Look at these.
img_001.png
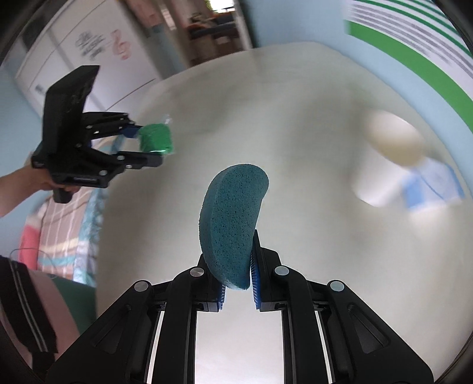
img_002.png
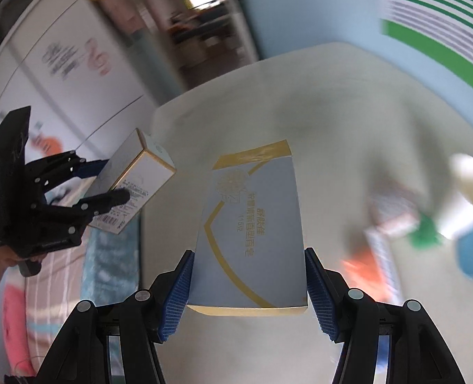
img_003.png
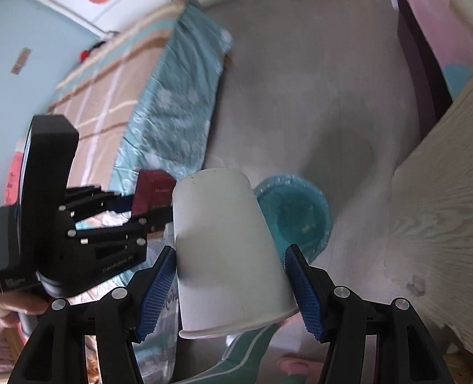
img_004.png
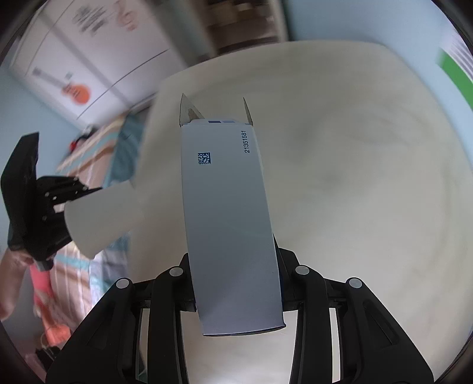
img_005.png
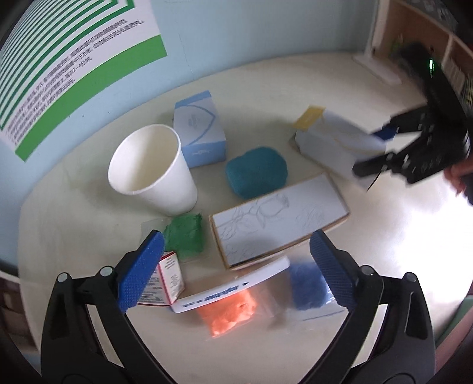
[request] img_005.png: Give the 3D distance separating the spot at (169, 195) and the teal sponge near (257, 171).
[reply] 9.0 centimetres
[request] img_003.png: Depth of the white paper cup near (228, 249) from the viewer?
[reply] 10.8 centimetres
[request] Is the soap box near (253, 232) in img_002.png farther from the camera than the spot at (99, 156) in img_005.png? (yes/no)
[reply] no
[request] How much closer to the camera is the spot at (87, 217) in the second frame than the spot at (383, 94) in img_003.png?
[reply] 52.5 centimetres
